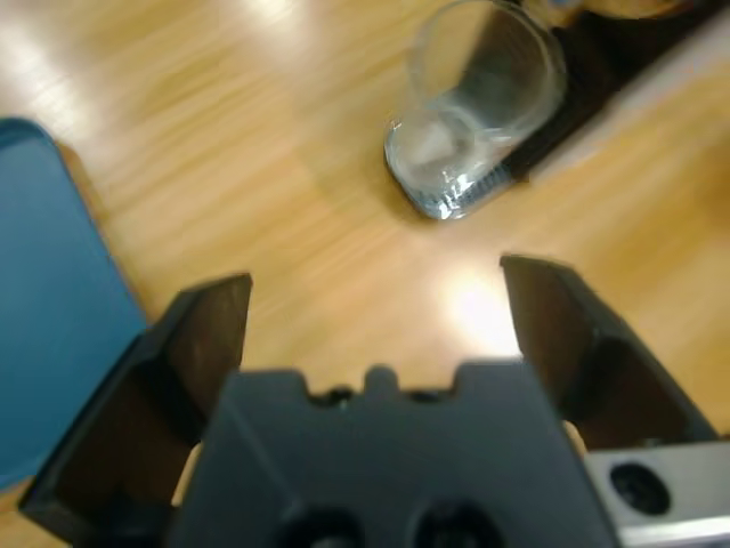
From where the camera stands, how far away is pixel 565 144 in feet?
0.646

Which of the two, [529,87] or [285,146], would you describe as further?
[285,146]

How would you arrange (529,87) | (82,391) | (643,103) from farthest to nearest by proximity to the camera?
(82,391), (529,87), (643,103)

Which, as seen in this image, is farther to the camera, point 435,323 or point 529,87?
point 435,323

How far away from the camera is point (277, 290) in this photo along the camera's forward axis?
24.7cm

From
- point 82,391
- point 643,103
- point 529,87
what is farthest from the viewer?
point 82,391

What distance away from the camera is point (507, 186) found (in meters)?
0.270

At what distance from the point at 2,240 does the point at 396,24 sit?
333mm

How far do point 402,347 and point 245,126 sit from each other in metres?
0.202

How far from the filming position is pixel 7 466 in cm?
22.0

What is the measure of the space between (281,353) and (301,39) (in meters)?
0.241

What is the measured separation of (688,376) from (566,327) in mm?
287

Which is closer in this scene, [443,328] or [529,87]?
[529,87]

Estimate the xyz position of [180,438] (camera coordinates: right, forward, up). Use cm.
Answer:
(-4.7, 8.3, -3.5)

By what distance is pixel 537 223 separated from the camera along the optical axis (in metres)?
0.270

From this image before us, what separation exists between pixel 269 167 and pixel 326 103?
67 mm

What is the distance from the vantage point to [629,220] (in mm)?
278

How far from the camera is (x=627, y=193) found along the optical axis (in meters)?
0.279

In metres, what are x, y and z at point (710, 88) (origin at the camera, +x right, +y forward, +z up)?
(0.310, 0.296, 0.190)

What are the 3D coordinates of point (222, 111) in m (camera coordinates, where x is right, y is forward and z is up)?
(-0.111, 0.252, 0.137)

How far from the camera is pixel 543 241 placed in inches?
10.60

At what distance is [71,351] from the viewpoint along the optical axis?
0.754 feet

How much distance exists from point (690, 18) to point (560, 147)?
0.089 m
